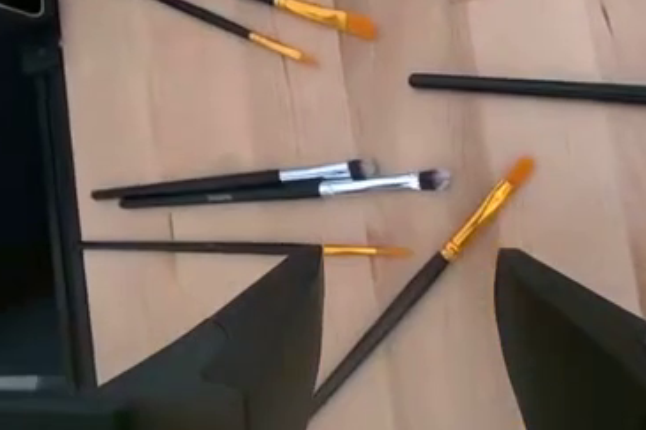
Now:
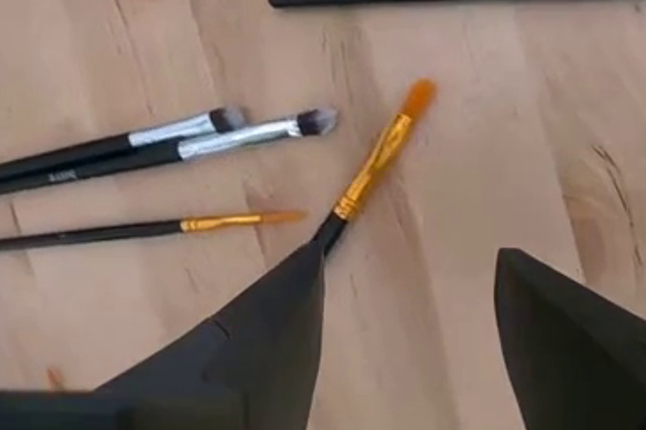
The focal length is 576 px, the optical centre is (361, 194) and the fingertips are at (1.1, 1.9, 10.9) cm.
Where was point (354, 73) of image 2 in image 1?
[470, 145]
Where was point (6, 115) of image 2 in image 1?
[179, 145]
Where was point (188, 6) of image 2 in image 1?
[341, 77]
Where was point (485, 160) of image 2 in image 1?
[570, 226]
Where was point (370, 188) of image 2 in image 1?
[472, 237]
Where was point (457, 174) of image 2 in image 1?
[545, 234]
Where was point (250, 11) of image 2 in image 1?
[391, 87]
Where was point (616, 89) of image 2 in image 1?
out of view
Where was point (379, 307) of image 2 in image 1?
[466, 337]
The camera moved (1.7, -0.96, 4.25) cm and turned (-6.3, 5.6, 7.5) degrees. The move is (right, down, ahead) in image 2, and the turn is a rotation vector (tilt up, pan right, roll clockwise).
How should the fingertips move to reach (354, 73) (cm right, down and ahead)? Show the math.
Same point in image 1: (470, 145)
Lens distortion: small
With the camera's turn undone = (470, 145) rotated by (6.3, -5.6, -7.5) degrees = (403, 71)
Parallax in x = 403 - 354 = 49 px
Pixels from centre = 403 - 361 = 42 px
Depth = (focal length × move right - pixels from centre × move ahead) / parallax = (576 × 1.7 - 42 × 4.25) / 49 = (979.2 - 178.5) / 49 = 800.7 / 49 = 16.3 cm
Right of the camera = (x - centre x) × depth / focal length = (354 - 361) × 16.3 / 576 = -0.2 cm
Down from the camera = (y - centre y) × depth / focal length = (73 - 194) × 16.3 / 576 = -3.4 cm
Offset = (right, down, depth) - fingertips = (-0.2, -3.4, 16.3) - (1.1, 1.9, 10.9) = (-1.3, -5.3, 5.4) cm
Between the fingers? no
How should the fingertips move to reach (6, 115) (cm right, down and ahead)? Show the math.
Same point in image 1: (179, 145)
Lens distortion: small
With the camera's turn undone = (179, 145) rotated by (6.3, -5.6, -7.5) degrees = (103, 107)
Parallax in x = 103 - 6 = 97 px
Pixels from centre = 103 - 361 = -258 px
Depth = (focal length × move right - pixels from centre × move ahead) / parallax = (576 × 1.7 - (-258) × 4.25) / 97 = (979.2 - (-1096.5)) / 97 = 2075.7 / 97 = 21.4 cm
Right of the camera = (x - centre x) × depth / focal length = (6 - 361) × 21.4 / 576 = -13.2 cm
Down from the camera = (y - centre y) × depth / focal length = (115 - 194) × 21.4 / 576 = -2.9 cm
Offset = (right, down, depth) - fingertips = (-13.2, -2.9, 21.4) - (1.1, 1.9, 10.9) = (-14.3, -4.8, 10.5) cm
Between the fingers? no
